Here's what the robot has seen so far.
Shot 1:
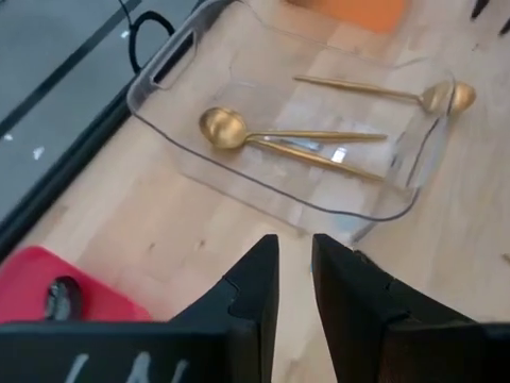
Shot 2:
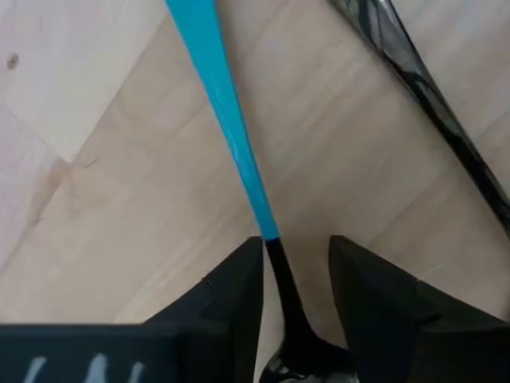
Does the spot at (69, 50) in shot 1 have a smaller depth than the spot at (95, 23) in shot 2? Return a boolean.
False
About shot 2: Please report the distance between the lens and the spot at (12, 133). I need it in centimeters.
Roughly 12.6 centimetres
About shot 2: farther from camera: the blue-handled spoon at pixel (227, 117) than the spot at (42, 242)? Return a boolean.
False
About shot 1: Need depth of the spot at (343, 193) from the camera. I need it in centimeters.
Roughly 36.2 centimetres
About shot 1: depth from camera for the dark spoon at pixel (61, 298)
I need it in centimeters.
Roughly 30.6 centimetres
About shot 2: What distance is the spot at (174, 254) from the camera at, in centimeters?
Roughly 12.0 centimetres
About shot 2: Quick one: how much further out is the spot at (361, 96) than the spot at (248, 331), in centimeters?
Roughly 2.6 centimetres
